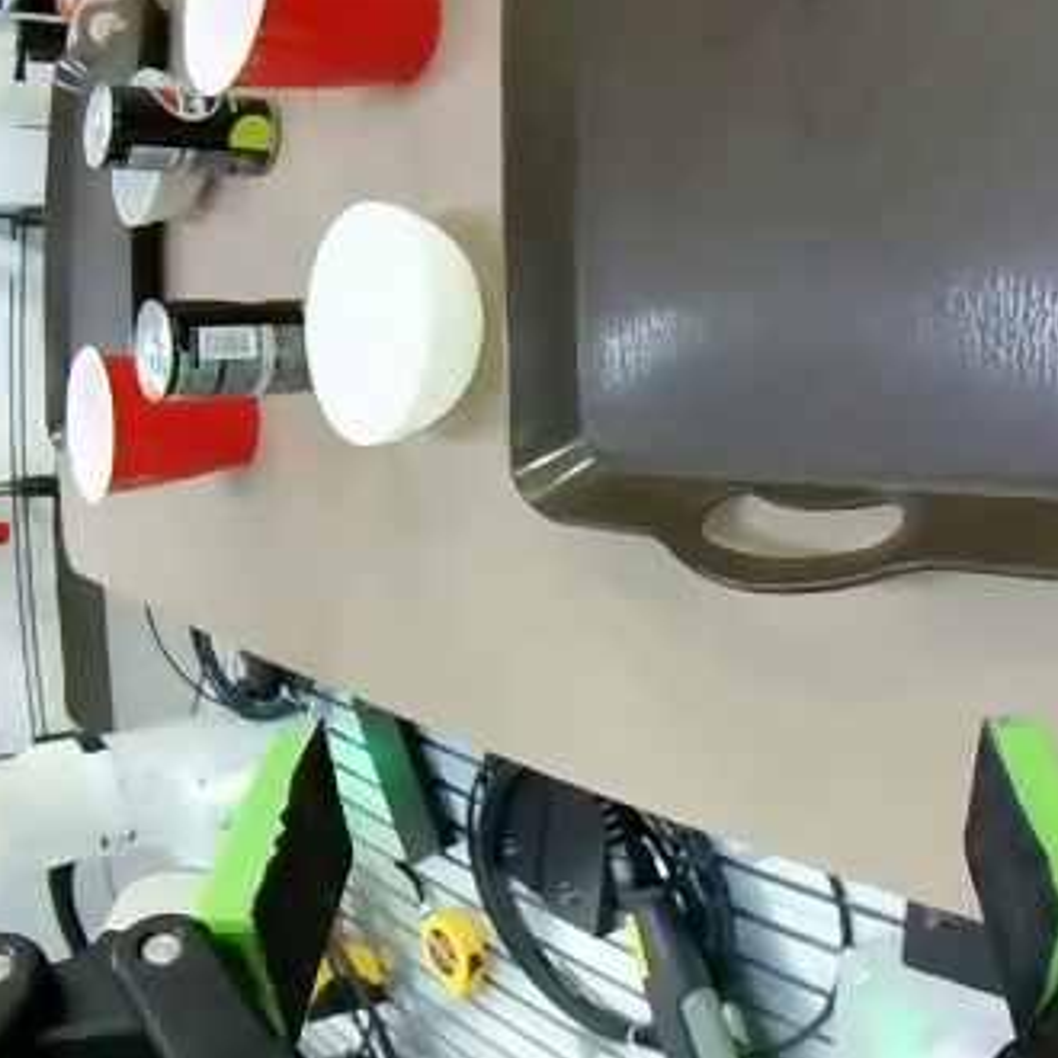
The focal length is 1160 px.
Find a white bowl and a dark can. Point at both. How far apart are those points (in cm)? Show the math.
White bowl: pixel (392, 299), depth ≈ 50.4 cm
Dark can: pixel (193, 347), depth ≈ 55.3 cm
Difference across the image ≈ 11.6 cm
Depth difference = 55.3 − 50.4 = 4.9 cm
Distance = √(difference across the image² + depth difference²) = √(11.6² + 4.9²) = 12.6 cm
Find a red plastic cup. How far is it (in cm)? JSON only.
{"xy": [293, 8], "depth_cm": 49.3}
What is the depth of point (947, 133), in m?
0.352
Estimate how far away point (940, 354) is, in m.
0.359
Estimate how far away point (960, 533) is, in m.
0.337
